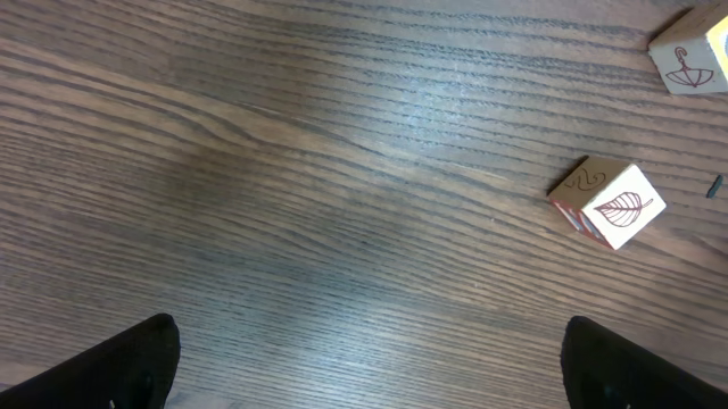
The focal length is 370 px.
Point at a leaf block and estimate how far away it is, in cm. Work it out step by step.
Pixel: (615, 205)
Endpoints: (579, 167), (636, 232)
Apparent span = sqrt((636 - 579)^2 + (232 - 167)^2) = 86 px
Actual span: about 3.9 cm
Depth = focal length * actual span / apparent span = 370 * 3.9 / 86 = 16.8 cm
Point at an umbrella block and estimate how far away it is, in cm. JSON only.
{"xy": [688, 63], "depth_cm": 16.5}
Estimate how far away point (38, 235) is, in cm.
18.1
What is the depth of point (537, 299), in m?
0.209
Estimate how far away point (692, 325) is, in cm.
22.1
